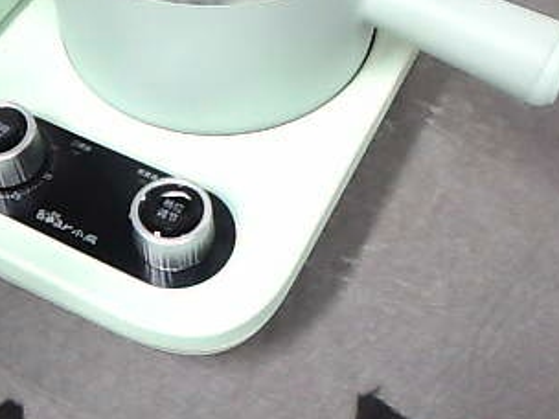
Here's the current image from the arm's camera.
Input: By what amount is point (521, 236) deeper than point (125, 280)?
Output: ~8.9 centimeters
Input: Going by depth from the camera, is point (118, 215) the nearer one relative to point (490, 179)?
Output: yes
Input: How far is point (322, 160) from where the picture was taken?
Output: ~36.8 centimeters
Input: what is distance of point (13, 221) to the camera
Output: ~34.1 centimeters
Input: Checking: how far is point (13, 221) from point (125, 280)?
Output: ~5.7 centimeters
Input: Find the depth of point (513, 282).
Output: ~40.3 centimeters
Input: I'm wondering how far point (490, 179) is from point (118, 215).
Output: ~19.7 centimeters
